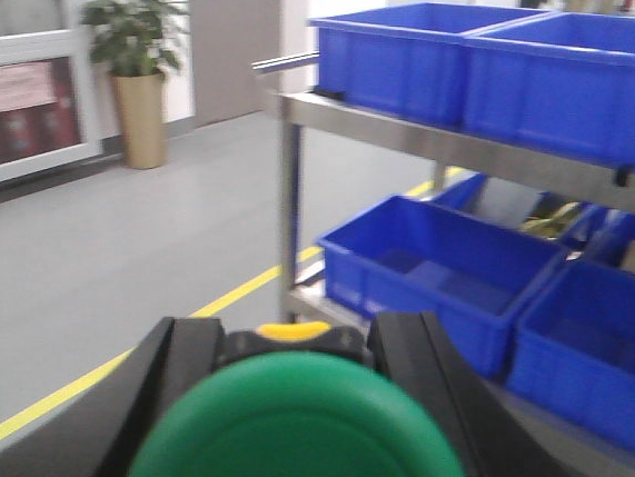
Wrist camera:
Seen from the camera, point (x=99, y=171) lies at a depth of 322.3 centimeters.
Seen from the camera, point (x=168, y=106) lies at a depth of 372.0 centimeters.
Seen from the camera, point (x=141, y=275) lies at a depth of 223.0 centimeters.
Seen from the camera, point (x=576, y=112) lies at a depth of 83.9 centimeters.
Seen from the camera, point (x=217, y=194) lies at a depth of 298.1 centimeters.
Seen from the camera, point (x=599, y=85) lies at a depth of 80.2 centimeters.
